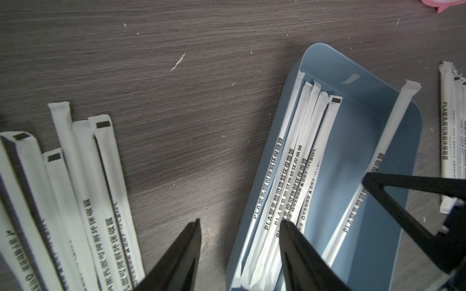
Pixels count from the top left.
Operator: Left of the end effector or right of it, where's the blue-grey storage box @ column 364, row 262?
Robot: Right
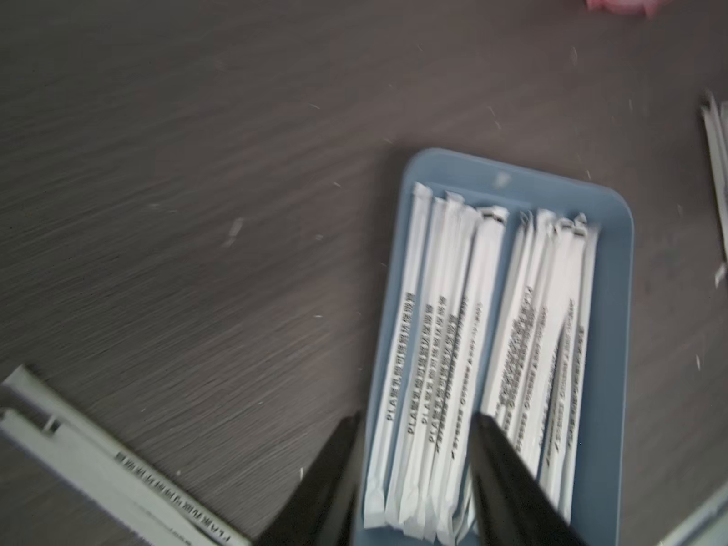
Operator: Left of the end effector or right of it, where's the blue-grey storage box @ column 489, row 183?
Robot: Right
